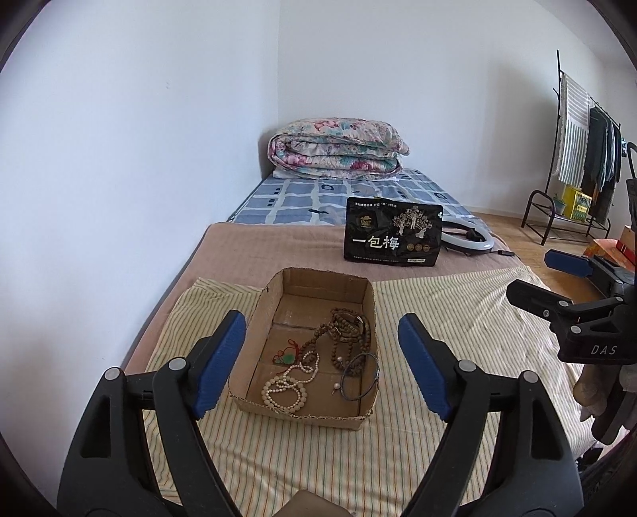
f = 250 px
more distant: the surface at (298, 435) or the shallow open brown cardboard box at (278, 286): the shallow open brown cardboard box at (278, 286)
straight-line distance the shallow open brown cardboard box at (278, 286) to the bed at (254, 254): 18.9 centimeters
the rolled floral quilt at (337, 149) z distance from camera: 119.1 centimeters
